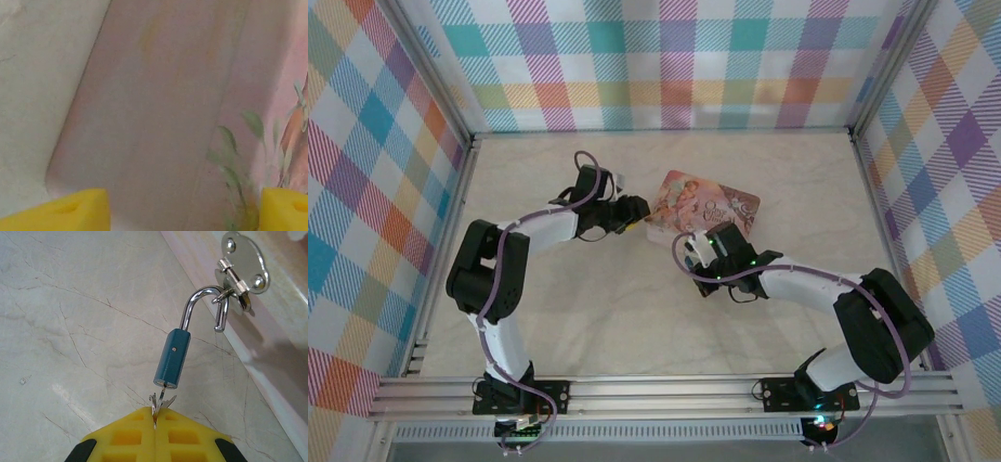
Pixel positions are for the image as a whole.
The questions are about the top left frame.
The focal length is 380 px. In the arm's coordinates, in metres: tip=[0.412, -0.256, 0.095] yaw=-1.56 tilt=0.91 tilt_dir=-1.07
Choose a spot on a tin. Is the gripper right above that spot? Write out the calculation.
Tin: pixel (197, 26)
Where the gripper would land: (181, 206)
Gap right in the image ≈ 0.026 m
Gap up in the image ≈ 0.045 m
Image right, in the arm's axes = (cos(yaw), sin(yaw)) = (cos(-1.56), sin(-1.56)) = (0.011, -1.000)
Image up, in the arm's axes = (-sin(yaw), cos(yaw)) = (1.000, 0.011)
Move = gap right × image right + gap up × image up = 0.026 × (0.011, -1.000) + 0.045 × (1.000, 0.011) = (0.045, -0.026) m
Goal = tip + move = (0.412, -0.256) + (0.045, -0.026) = (0.457, -0.282) m
Distance to move = √(0.045² + (-0.026)²) = 0.052 m
Lined up (within 0.02 m)? 0.052 ≥ 0.02, so no
